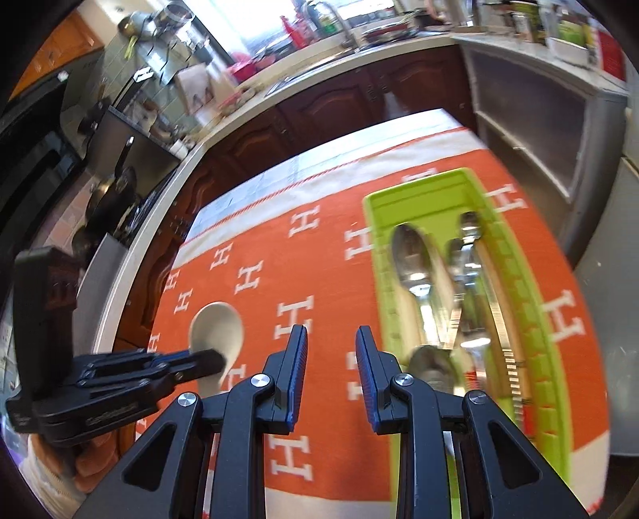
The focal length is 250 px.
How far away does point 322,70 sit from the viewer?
0.638 metres

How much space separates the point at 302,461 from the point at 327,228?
0.271 metres

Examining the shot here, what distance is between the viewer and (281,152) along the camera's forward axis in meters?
0.905

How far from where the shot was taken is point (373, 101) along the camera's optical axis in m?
0.739

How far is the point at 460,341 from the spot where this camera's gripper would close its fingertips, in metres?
0.108

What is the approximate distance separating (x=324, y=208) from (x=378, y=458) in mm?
310

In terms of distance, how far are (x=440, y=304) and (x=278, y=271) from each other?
0.662 feet

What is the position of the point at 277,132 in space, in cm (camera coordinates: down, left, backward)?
(-54.9, 20.5, -83.2)

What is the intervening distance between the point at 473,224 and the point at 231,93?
1430 mm

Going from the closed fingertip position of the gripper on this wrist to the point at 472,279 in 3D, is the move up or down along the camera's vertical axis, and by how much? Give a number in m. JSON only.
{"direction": "up", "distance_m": 0.031}

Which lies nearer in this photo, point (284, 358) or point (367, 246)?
point (284, 358)

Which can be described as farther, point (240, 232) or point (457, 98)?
point (457, 98)

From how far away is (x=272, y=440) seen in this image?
195 millimetres

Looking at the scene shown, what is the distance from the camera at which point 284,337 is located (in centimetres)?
25.6

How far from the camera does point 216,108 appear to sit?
38.62 inches

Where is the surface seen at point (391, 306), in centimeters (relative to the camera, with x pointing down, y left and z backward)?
(2.6, -4.8, -18.6)

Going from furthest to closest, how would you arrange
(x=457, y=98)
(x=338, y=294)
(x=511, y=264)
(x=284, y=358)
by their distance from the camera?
1. (x=457, y=98)
2. (x=338, y=294)
3. (x=511, y=264)
4. (x=284, y=358)

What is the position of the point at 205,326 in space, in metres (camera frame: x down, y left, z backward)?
(0.038, 0.088, -0.155)

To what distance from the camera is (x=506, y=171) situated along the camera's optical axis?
0.778ft

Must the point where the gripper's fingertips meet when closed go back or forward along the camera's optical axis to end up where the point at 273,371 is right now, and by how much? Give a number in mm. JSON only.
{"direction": "back", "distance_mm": 43}

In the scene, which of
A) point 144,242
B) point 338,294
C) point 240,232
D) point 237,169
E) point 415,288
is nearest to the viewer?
point 415,288

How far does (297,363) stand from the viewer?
0.092m

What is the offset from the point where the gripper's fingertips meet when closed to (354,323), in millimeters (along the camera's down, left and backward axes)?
(11, -22, -101)

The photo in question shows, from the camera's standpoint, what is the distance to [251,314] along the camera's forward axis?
0.296m

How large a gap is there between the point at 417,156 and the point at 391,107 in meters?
0.615

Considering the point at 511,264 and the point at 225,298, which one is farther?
the point at 225,298

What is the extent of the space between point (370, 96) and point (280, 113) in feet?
1.122
